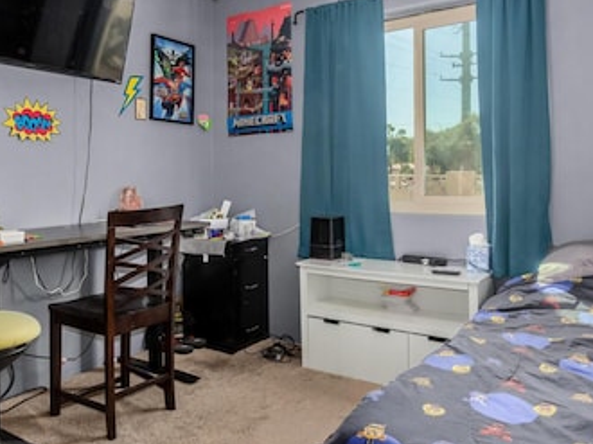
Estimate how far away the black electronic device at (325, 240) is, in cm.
343.2
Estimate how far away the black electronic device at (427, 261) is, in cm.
326.6
